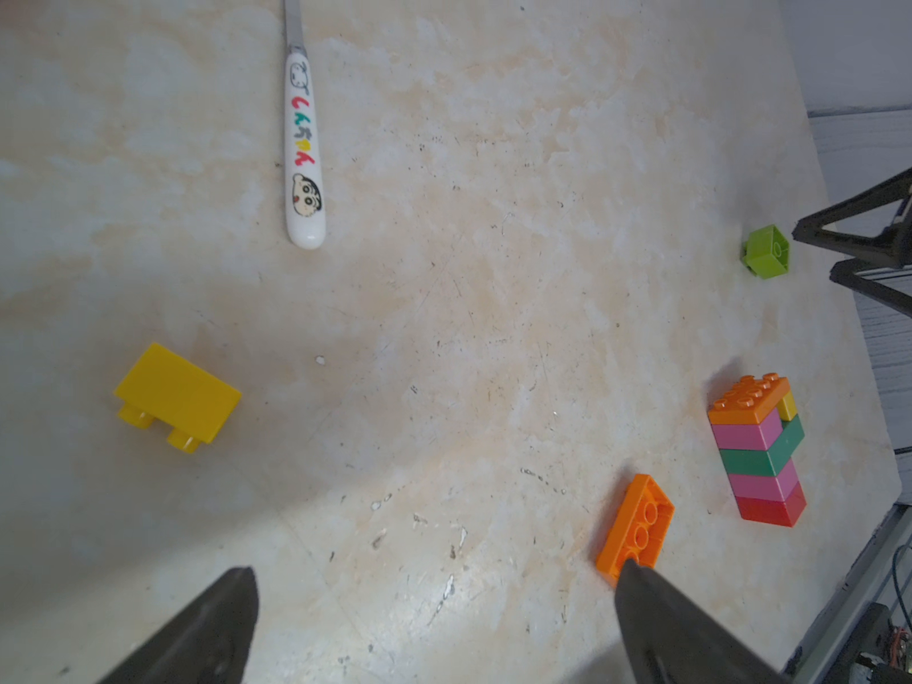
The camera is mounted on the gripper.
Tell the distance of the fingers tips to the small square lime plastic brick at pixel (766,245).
0.411 m
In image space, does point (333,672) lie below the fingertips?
Yes
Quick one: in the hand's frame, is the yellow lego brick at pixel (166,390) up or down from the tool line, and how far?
Up 0.024 m
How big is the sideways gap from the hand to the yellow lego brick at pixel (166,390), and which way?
Left 0.086 m
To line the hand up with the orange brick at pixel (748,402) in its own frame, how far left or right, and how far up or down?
Right 0.230 m and down 0.060 m
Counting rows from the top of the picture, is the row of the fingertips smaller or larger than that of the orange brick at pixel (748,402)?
Larger
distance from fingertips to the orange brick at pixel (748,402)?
0.293 m
